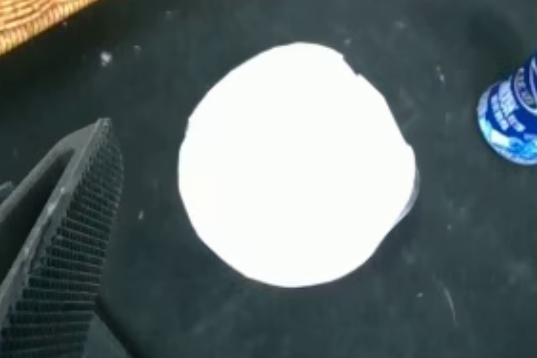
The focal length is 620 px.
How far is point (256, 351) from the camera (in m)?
0.255
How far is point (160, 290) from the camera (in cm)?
25.5
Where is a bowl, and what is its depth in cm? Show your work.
Pixel: (298, 162)
Endpoints: (212, 250), (375, 87)
Apparent span = sqrt((375 - 212)^2 + (250 - 87)^2) = 231 px
Actual span: about 10.4 cm
Depth = focal length * actual span / apparent span = 620 * 10.4 / 231 = 27.9 cm
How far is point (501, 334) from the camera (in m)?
0.287
